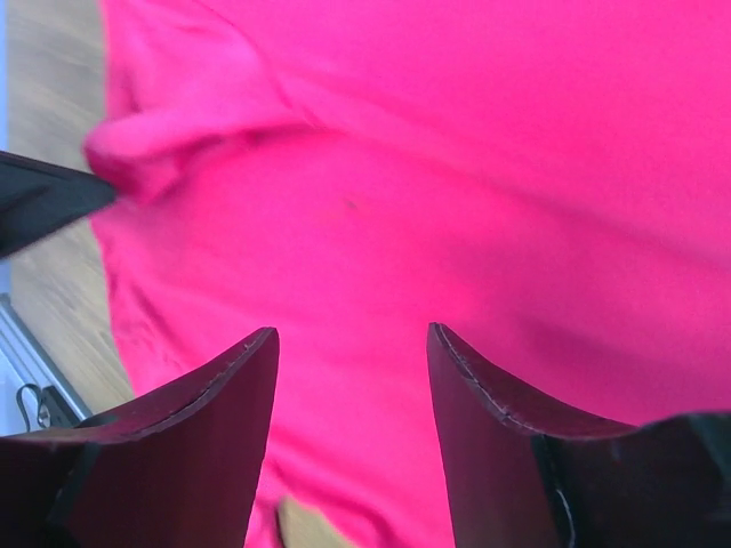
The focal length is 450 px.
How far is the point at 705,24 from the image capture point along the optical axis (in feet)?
0.431

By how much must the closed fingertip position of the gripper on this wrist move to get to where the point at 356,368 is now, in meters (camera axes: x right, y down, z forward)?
(0.000, 0.028, 0.085)

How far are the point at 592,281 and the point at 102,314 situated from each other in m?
0.415

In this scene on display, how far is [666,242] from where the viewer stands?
5.69 inches

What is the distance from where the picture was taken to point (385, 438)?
227mm

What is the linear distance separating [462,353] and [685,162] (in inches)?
3.75

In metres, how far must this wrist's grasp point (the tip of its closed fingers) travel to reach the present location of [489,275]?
0.067

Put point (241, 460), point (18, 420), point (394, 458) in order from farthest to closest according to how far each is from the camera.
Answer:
point (18, 420) > point (394, 458) > point (241, 460)

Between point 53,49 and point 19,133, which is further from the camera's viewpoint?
point 19,133

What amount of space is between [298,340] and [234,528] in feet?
0.517

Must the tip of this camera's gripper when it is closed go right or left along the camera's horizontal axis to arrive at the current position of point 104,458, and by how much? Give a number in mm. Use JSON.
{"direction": "left", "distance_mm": 26}

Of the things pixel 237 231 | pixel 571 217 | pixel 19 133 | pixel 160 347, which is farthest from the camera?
pixel 19 133

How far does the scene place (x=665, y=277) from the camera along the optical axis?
14.6 centimetres

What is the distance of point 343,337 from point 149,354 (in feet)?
0.680

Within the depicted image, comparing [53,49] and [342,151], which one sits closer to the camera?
[342,151]

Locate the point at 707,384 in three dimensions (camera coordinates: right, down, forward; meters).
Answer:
(0.109, 0.034, 0.143)

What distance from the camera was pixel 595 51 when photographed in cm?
14.8

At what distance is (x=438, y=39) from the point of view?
18.0cm

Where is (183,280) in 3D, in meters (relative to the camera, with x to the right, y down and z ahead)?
(-0.131, 0.002, 0.321)

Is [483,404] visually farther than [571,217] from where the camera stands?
No

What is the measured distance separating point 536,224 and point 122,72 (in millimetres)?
301

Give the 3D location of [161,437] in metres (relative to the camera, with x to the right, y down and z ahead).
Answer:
(-0.031, 0.024, 0.067)

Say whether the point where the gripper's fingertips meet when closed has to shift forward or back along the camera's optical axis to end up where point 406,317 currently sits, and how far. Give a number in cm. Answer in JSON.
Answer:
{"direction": "forward", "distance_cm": 6.2}

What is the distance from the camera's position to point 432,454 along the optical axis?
212 mm

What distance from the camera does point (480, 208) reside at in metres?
0.181

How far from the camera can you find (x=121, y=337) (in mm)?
376

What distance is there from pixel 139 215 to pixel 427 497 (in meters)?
0.288
